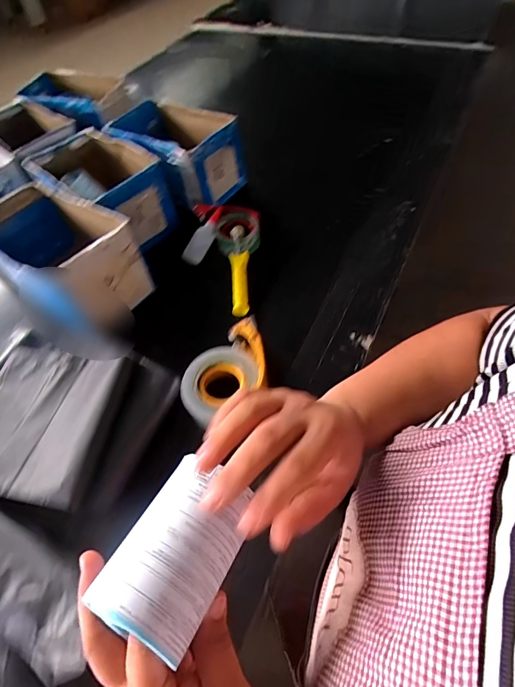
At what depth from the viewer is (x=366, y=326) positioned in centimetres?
66.7

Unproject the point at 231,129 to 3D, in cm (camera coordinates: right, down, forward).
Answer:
(-5.6, -45.5, 80.8)

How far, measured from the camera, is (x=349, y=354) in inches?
24.69

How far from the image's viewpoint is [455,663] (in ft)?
0.582

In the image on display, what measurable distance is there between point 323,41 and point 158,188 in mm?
1183

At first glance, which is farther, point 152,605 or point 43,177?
point 43,177

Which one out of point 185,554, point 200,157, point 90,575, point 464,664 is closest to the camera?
point 464,664

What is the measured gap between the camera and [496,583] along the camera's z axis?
0.605 ft

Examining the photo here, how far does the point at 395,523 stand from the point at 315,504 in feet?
0.181

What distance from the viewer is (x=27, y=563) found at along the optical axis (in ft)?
1.402

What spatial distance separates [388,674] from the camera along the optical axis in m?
0.198

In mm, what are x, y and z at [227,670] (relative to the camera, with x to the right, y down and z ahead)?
(-18, 199, 232)

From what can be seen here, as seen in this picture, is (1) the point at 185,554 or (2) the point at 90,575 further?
(2) the point at 90,575

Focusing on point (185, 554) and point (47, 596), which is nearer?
point (185, 554)

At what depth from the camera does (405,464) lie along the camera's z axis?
28.4 centimetres

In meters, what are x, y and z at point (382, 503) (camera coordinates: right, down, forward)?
(0.093, 0.119, 0.283)

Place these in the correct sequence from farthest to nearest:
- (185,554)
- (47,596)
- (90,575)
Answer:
(47,596)
(90,575)
(185,554)

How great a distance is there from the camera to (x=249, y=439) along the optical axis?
0.238 m

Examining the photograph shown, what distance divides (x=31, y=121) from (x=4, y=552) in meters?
1.009

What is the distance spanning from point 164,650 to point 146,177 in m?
0.713

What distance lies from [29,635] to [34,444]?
229 mm

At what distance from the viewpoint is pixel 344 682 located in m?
0.219

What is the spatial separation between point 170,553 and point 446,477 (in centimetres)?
17.8
